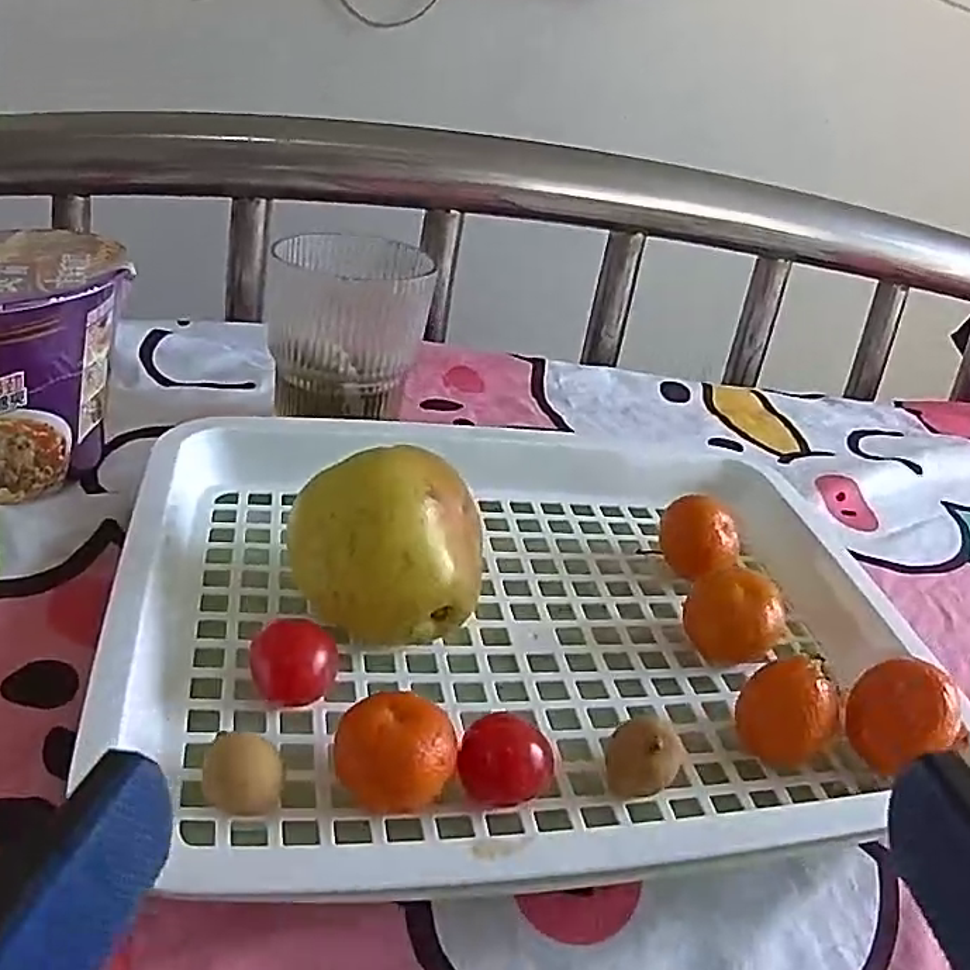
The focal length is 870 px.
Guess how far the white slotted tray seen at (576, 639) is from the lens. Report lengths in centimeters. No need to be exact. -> 34
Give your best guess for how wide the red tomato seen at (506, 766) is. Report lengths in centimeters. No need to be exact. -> 3
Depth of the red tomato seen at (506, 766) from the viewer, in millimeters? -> 250
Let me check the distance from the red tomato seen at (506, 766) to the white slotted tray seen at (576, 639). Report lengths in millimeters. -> 100
